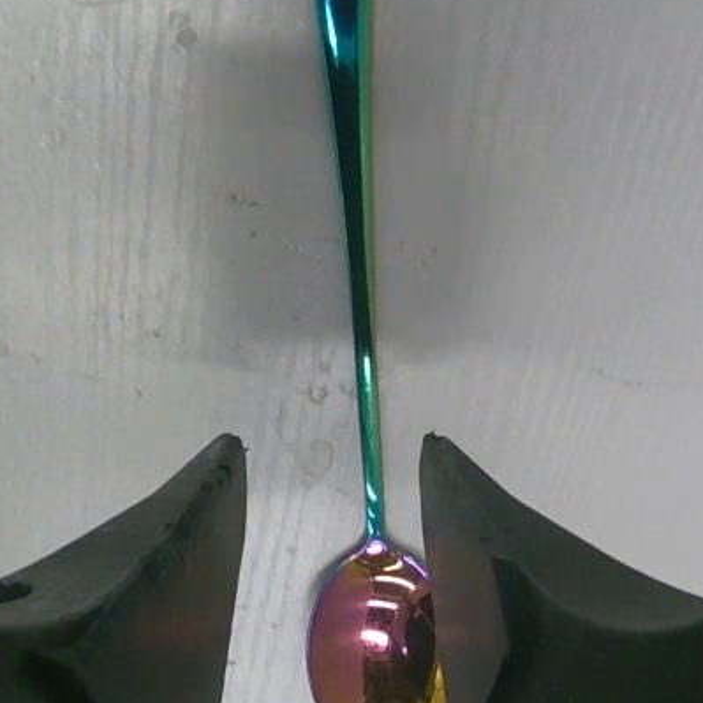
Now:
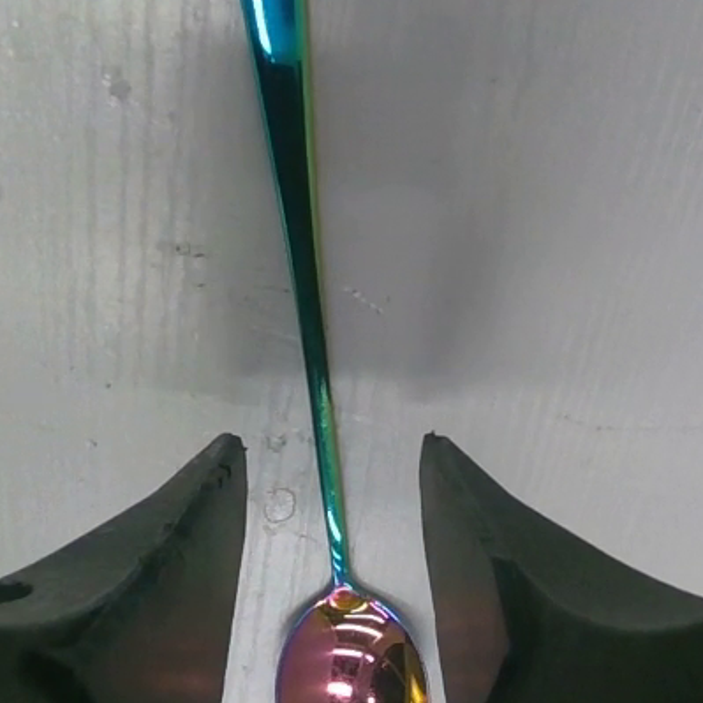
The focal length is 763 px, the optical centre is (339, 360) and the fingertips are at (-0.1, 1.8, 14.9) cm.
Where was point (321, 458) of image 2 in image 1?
[362, 412]
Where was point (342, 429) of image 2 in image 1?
[384, 381]
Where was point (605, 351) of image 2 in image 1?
[636, 307]
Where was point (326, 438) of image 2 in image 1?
[368, 390]
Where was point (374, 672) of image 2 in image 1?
[407, 622]
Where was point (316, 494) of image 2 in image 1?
[354, 447]
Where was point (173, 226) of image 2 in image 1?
[229, 174]
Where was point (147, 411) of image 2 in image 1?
[192, 360]
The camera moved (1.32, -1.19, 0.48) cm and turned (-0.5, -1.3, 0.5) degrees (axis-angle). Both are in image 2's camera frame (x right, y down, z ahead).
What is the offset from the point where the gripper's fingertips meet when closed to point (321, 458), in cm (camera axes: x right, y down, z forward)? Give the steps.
In image 1: (362, 412)
Lens distortion: small
Corrected for the turn = (362, 412) rotated by (0.5, 1.3, -0.5) degrees = (380, 405)
Shift in x = 380 − 321 = 59 px
Pixels from centre = 380 − 339 = 41 px
Depth = (focal length × move right − pixels from centre × move ahead) / shift = (763 × 1.32 − 41 × 0.48) / 59 = (1007.16 − 19.68) / 59 = 987.48 / 59 = 16.7 cm
Right of the camera = (x − centre x) × depth / focal length = (321 − 339) × 16.7 / 763 = -0.4 cm
Down from the camera = (y − centre y) × depth / focal length = (458 − 360) × 16.7 / 763 = 2.1 cm
From the fingertips = (right, down, depth) − fingertips = (-0.4, 2.1, 16.7) − (-0.1, 1.8, 14.9) = (-0.3, 0.3, 1.8) cm
Between the fingers? maybe
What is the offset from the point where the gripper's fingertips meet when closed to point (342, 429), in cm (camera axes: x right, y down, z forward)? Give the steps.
In image 1: (384, 381)
Lens distortion: small
Corrected for the turn = (384, 381) rotated by (0.5, 1.3, -0.5) degrees = (402, 374)
Shift in x = 402 − 342 = 60 px
Pixels from centre = 402 − 339 = 63 px
Depth = (focal length × move right − pixels from centre × move ahead) / shift = (763 × 1.32 − 63 × 0.48) / 60 = (1007.16 − 30.24) / 60 = 976.92 / 60 = 16.3 cm
Right of the camera = (x − centre x) × depth / focal length = (342 − 339) × 16.3 / 763 = 0.1 cm
Down from the camera = (y − centre y) × depth / focal length = (429 − 360) × 16.3 / 763 = 1.5 cm
From the fingertips = (right, down, depth) − fingertips = (0.1, 1.5, 16.3) − (-0.1, 1.8, 14.9) = (0.2, -0.3, 1.4) cm
Between the fingers? maybe
